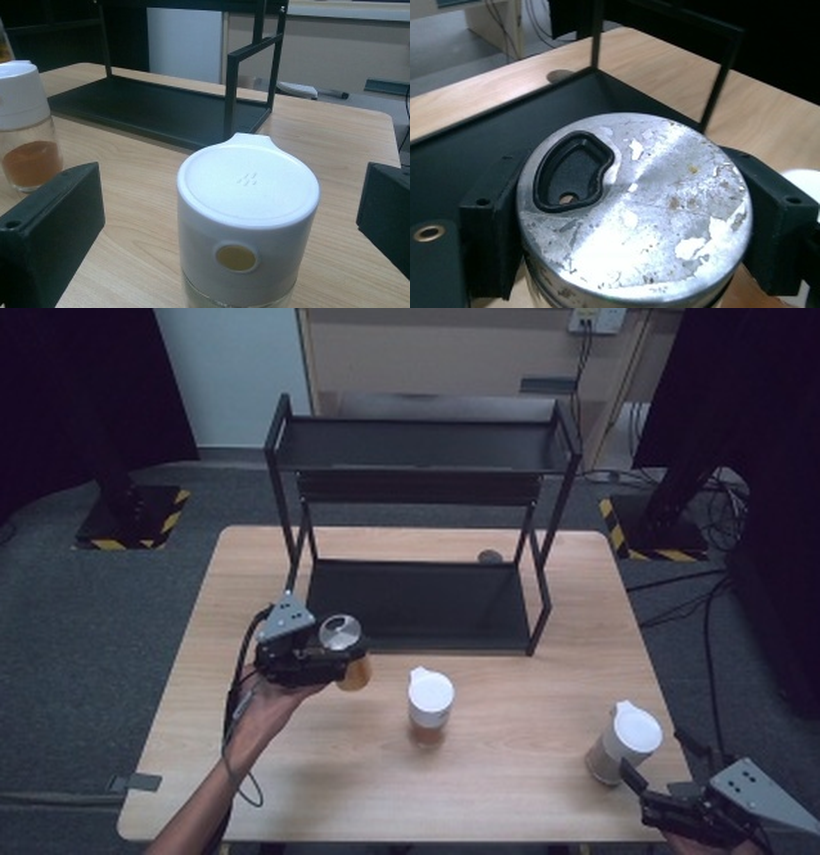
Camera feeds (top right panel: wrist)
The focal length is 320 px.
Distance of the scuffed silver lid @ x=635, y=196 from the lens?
~79mm
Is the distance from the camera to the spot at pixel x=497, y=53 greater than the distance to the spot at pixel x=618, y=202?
yep
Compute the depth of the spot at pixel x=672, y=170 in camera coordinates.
~84mm
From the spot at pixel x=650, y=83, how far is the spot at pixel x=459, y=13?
~2317mm
